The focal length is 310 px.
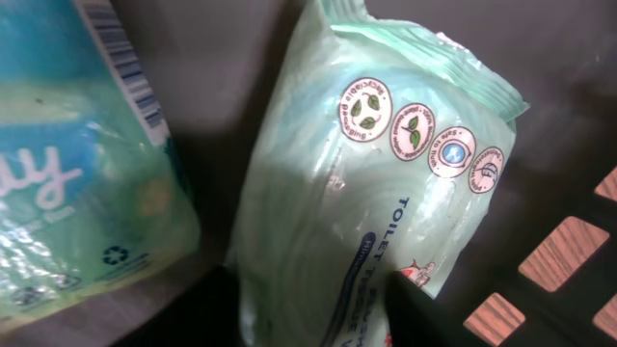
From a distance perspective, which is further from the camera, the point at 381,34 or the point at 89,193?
the point at 381,34

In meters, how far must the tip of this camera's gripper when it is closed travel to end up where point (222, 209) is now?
0.035

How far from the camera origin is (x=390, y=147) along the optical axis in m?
0.077

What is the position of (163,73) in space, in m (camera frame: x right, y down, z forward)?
(-0.038, -0.026, 0.081)

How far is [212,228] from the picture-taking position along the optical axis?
96 millimetres

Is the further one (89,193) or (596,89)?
(596,89)

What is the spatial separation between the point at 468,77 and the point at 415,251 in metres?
0.052

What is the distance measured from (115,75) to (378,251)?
71 mm

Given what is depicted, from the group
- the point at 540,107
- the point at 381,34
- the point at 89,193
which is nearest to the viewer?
the point at 89,193

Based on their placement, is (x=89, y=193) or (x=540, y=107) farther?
(x=540, y=107)

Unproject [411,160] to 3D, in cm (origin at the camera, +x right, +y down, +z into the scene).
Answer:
(2.5, -0.3, 7.8)

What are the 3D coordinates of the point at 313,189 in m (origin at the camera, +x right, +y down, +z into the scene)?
(0.001, 0.004, 0.074)

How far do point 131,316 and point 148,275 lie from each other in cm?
3.8

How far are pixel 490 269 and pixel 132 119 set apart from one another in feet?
0.398

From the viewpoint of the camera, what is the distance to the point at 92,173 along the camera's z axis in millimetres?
60

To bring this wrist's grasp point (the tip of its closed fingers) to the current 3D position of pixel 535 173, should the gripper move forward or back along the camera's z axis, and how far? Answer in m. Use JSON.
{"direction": "forward", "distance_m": 0.019}

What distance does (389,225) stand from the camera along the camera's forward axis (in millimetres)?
79

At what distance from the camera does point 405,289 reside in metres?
0.077

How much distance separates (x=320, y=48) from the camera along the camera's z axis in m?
0.073

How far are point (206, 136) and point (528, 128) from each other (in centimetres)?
10.9

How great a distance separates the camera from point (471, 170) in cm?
8.6

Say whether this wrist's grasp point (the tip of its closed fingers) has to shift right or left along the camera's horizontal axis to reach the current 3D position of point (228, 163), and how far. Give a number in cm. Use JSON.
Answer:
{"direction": "left", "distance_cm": 2.3}

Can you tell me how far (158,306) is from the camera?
3.93 inches

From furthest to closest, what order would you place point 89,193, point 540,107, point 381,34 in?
point 540,107
point 381,34
point 89,193

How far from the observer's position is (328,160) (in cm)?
7.3

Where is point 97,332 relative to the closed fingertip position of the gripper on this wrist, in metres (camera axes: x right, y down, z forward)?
(-0.066, 0.016, 0.002)

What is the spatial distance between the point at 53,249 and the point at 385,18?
0.097m
